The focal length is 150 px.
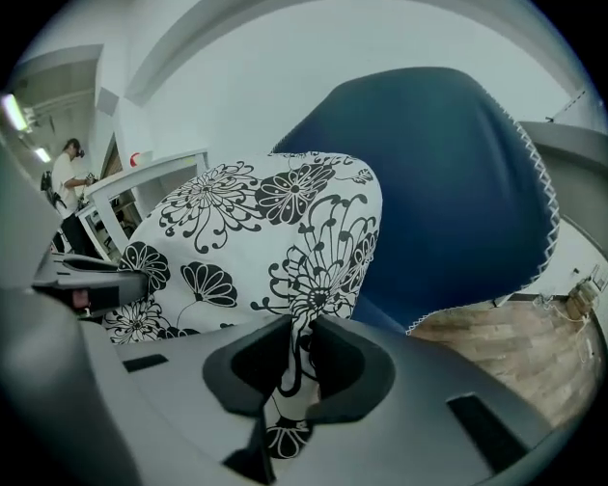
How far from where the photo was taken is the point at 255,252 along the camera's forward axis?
13.5 cm

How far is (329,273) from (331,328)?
1.64 inches

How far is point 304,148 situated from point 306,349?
306mm

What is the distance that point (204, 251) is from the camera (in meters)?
0.136

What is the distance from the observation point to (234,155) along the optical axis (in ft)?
1.911

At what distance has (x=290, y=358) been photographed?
93 mm

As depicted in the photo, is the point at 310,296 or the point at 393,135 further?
the point at 393,135

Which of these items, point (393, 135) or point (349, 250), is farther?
point (393, 135)

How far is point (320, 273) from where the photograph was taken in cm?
11.2

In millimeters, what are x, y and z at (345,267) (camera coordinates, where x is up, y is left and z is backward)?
(-20, -35, -117)

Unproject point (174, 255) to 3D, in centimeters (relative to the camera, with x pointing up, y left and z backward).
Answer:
(-1.4, 14.8, -13.4)

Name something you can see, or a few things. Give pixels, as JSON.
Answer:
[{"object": "person", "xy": [67, 177]}, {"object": "cushion", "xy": [258, 239]}]

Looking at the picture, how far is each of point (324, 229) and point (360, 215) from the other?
35 mm

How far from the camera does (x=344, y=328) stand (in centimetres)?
8.2

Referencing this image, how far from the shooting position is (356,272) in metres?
0.119

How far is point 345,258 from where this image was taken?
11.6 cm

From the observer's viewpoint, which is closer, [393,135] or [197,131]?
[393,135]

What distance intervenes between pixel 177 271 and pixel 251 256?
0.312 feet
